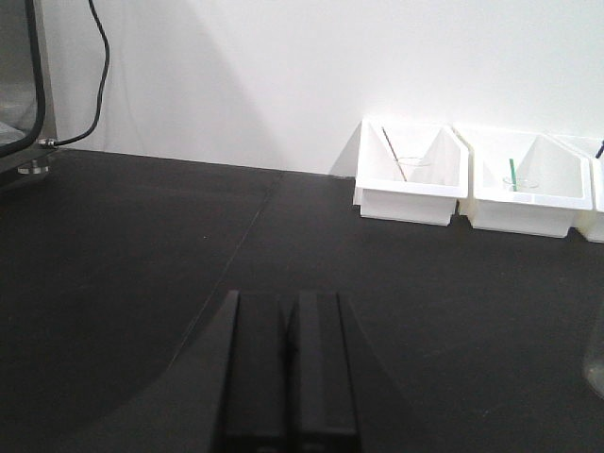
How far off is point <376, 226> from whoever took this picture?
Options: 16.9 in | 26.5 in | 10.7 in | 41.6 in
26.5 in
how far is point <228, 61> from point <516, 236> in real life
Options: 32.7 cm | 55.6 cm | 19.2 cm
55.6 cm
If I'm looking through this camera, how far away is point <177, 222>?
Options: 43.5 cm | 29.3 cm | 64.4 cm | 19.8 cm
64.4 cm
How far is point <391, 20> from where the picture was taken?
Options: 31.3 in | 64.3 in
31.3 in
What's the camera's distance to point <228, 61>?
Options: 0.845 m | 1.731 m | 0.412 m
0.845 m
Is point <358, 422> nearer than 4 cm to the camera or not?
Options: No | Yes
No
